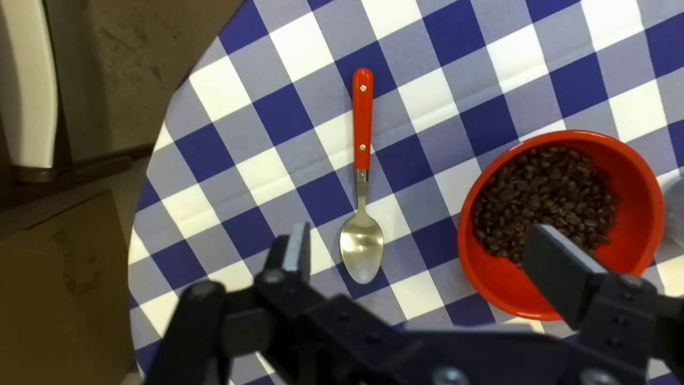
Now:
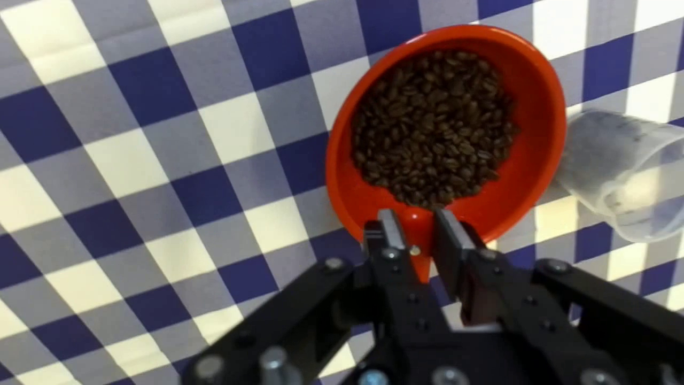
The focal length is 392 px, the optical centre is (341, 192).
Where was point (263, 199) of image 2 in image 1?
[404, 274]
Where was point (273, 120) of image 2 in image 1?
[408, 212]
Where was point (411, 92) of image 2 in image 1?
[516, 180]
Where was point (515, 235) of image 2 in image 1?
hidden
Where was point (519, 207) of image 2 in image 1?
[635, 267]
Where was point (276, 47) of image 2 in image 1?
[407, 161]
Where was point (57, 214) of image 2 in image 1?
hidden
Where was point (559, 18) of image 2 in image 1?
[636, 106]
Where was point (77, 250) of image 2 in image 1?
hidden
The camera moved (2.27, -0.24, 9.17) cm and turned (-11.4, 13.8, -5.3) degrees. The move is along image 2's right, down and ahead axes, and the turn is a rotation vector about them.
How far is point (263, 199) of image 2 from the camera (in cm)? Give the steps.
Match in image 1: (404, 274)
Lens distortion: small
With the camera's turn undone = (404, 274) rotated by (11.4, -13.8, 5.3) degrees = (304, 195)
Shift in x = 304 - 263 = 41 px
Pixels from centre = 304 - 341 = -37 px
Depth = (focal length * move right - pixels from centre * move ahead) / shift = (392 * 2.27 - (-37) * 9.17) / 41 = (889.84 - (-339.29)) / 41 = 1229.13 / 41 = 30.0 cm
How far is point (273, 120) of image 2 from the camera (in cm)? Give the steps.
Match in image 1: (408, 212)
Lens distortion: small
With the camera's turn undone = (408, 212) rotated by (11.4, -13.8, 5.3) degrees = (314, 135)
Shift in x = 314 - 273 = 41 px
Pixels from centre = 314 - 341 = -27 px
Depth = (focal length * move right - pixels from centre * move ahead) / shift = (392 * 2.27 - (-27) * 9.17) / 41 = (889.84 - (-247.59)) / 41 = 1137.43 / 41 = 27.7 cm
